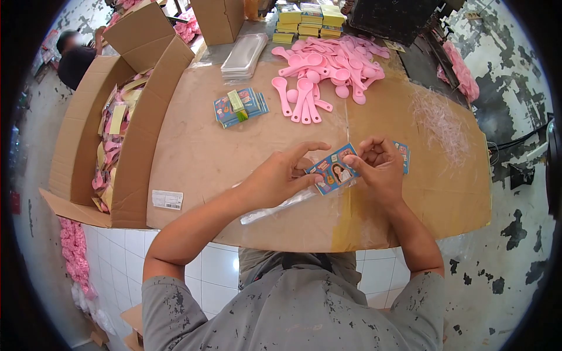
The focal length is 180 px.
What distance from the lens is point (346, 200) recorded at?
34.8 cm

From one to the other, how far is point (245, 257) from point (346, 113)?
50.0cm

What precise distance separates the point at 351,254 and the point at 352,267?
1.70 inches

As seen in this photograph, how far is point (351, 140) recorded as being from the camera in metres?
0.372

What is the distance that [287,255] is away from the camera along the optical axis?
43.5cm

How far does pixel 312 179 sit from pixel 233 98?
0.793 ft

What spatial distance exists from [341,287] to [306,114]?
420mm

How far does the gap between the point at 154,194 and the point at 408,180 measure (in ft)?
1.996

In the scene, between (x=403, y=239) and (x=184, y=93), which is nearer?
(x=403, y=239)

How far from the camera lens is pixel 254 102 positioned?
369 millimetres

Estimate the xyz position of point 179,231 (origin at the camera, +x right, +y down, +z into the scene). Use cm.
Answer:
(-18.2, 9.8, 25.7)

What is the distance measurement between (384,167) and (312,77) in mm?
262

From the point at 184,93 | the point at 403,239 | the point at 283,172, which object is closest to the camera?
the point at 283,172

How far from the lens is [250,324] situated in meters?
0.204

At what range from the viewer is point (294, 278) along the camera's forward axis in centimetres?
34.8

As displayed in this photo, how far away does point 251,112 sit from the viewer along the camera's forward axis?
375mm

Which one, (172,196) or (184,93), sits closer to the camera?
(172,196)

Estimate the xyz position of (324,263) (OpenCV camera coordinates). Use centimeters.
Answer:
(10.4, 24.1, 43.6)

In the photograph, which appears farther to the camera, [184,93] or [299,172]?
[184,93]

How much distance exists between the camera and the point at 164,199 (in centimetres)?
33.9

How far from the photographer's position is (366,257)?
1.111 m

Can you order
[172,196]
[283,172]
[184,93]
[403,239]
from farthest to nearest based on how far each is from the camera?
[184,93]
[172,196]
[403,239]
[283,172]

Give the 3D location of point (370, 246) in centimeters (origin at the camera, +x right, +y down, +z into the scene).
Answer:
(18.4, 15.6, 33.7)
